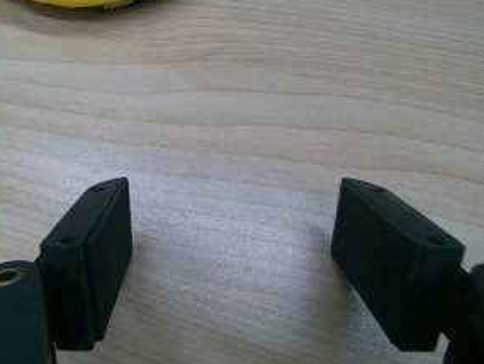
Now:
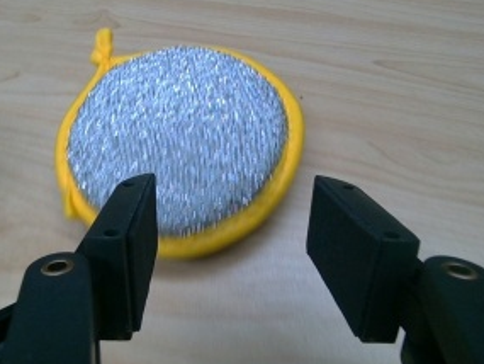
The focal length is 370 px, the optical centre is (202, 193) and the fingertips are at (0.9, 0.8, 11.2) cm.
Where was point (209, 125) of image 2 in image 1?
out of view
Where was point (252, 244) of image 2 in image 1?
[162, 2]
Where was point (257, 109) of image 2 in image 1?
out of view
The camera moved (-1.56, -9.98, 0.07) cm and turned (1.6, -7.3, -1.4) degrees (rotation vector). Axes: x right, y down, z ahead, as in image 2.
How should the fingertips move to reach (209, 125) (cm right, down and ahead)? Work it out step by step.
In image 1: out of view, so can't triangulate
Depth ≈ 16.1 cm
Right of the camera = (x - centre x) * depth / focal length = (209 - 202) * 16.1 / 370 = 0.3 cm
Down from the camera = (y - centre y) * depth / focal length = (125 - 193) * 16.1 / 370 = -3.0 cm
From the fingertips = (right, down, depth) - fingertips = (0.3, -3.0, 16.1) - (0.9, 0.8, 11.2) = (-0.6, -3.8, 4.9) cm
Would the fingertips close on that exact spot? no
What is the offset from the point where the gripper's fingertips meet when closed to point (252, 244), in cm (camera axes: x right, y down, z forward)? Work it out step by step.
In image 1: (162, 2)
Lens distortion: small
With the camera's turn undone = (162, 2) rotated by (-1.6, 7.3, 1.4) degrees = (214, 15)
Parallax in y = 15 - 244 = -229 px
Pixels from centre = 15 - 193 = -178 px
Depth = (focal length * move down - pixels from centre * move ahead) / parallax = (370 * (-9.98) - (-178) * 0.07) / (-229) = (-3692.6 - (-12.46)) / (-229) = -3680.14 / (-229) = 16.1 cm
Right of the camera = (x - centre x) * depth / focal length = (252 - 202) * 16.1 / 370 = 2.2 cm
Down from the camera = (y - centre y) * depth / focal length = (244 - 193) * 16.1 / 370 = 2.2 cm
From the fingertips = (right, down, depth) - fingertips = (2.2, 2.2, 16.1) - (0.9, 0.8, 11.2) = (1.3, 1.4, 4.9) cm
Would the fingertips close on that exact spot? no
